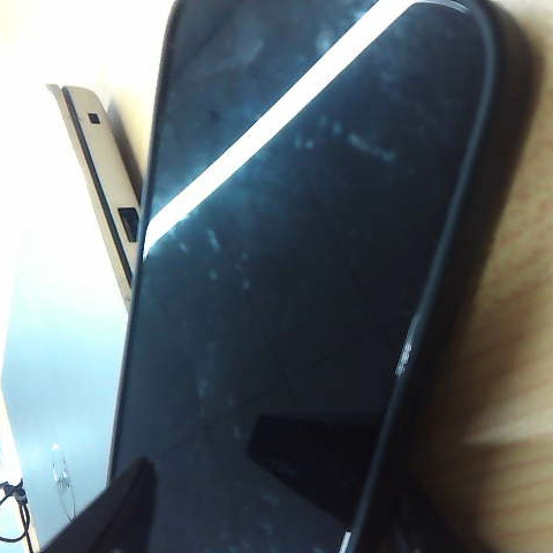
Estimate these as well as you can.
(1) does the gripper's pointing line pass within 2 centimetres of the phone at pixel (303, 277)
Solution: no
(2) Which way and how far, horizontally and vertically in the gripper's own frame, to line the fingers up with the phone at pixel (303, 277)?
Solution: It's 0.2 inches to the right and 1.5 inches up.
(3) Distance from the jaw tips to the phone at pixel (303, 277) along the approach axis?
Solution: 0.4 inches along the approach axis.
